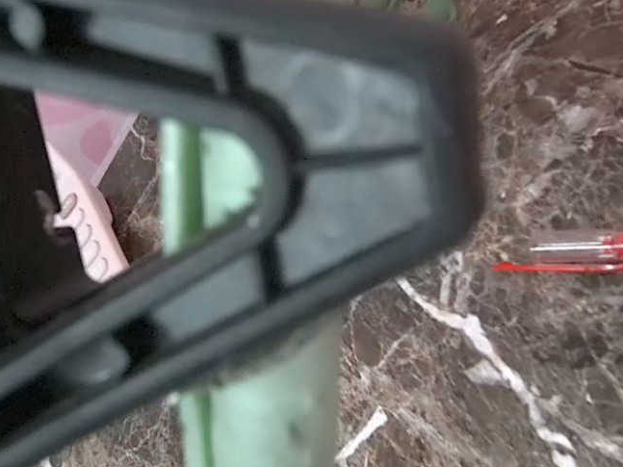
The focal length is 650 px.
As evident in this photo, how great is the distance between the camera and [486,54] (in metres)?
0.29

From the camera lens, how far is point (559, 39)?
0.27 meters

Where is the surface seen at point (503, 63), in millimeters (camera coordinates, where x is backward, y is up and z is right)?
(-283, 68, 80)

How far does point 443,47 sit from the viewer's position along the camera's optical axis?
0.153 ft

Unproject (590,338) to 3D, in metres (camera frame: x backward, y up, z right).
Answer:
(-0.231, -0.034, 0.095)

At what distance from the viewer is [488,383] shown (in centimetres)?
24.7

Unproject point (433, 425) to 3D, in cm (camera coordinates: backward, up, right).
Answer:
(-25.5, -6.9, 4.6)

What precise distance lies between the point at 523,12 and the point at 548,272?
0.11 metres

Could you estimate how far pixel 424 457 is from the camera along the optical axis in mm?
253

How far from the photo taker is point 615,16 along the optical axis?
0.26m

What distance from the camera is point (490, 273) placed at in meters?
0.26

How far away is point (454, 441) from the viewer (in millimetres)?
249

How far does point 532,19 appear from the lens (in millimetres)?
280
